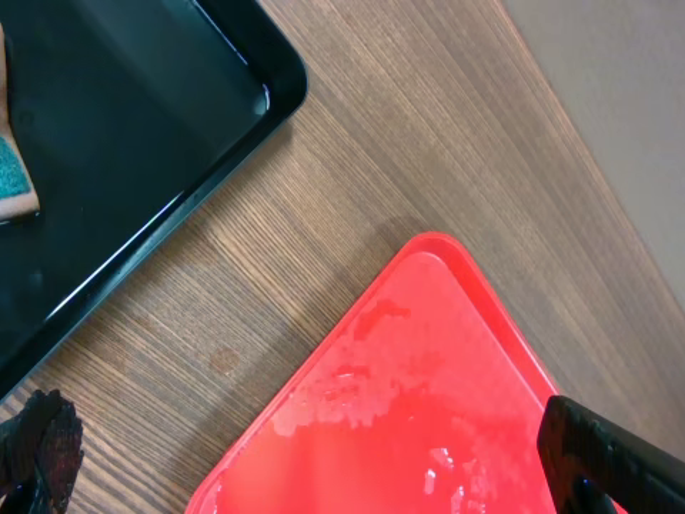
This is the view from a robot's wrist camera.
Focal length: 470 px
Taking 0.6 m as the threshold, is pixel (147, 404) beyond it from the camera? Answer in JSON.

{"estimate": false}

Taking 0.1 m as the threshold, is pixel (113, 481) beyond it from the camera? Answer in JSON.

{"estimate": true}

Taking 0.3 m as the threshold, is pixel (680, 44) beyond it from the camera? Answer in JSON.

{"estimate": true}

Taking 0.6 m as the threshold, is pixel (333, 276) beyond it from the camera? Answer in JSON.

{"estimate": false}

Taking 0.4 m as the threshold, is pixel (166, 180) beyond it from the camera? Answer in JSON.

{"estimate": false}

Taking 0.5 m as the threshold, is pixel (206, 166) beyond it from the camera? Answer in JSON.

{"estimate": false}

